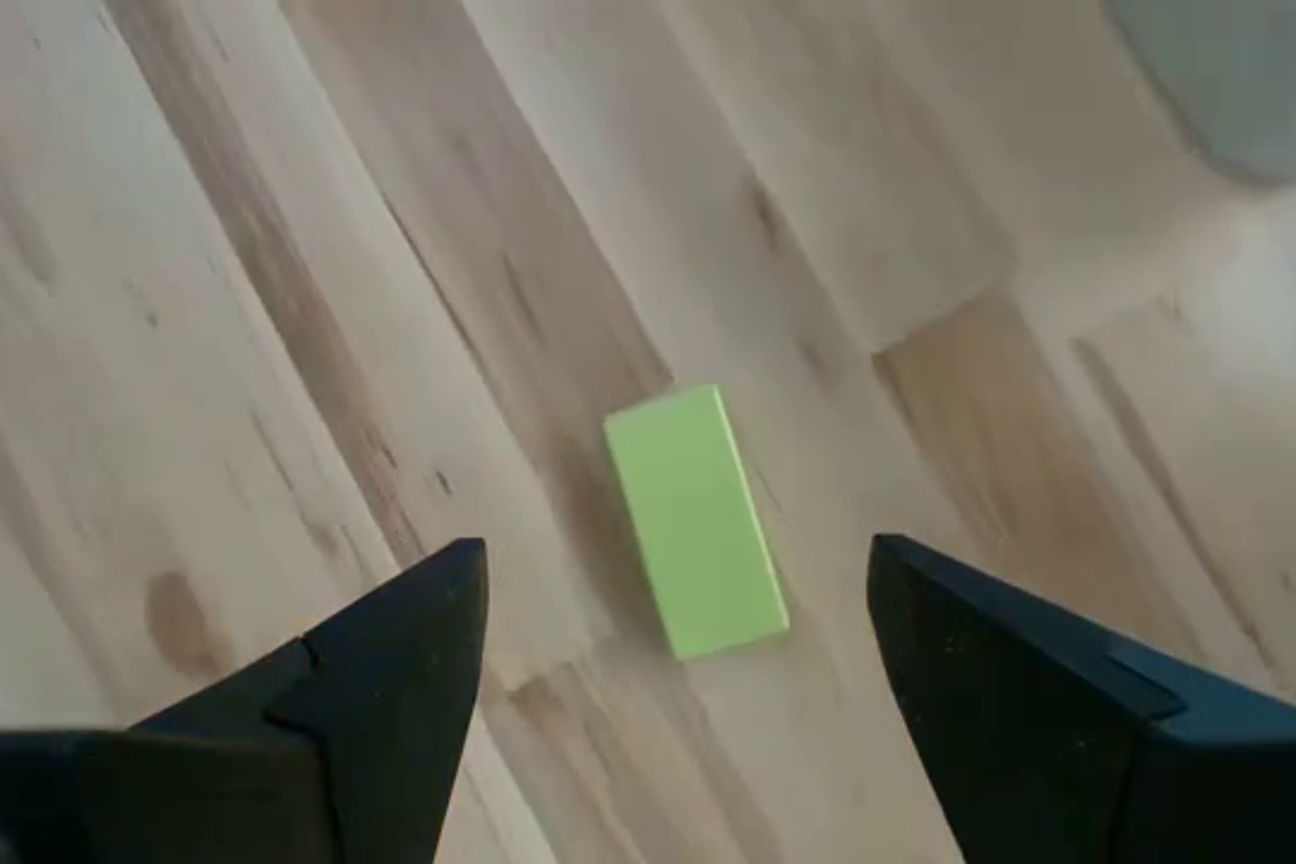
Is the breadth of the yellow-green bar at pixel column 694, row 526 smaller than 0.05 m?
Yep.
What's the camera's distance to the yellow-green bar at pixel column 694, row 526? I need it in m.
0.186 m.
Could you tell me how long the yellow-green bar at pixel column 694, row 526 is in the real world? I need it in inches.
2.5 in.
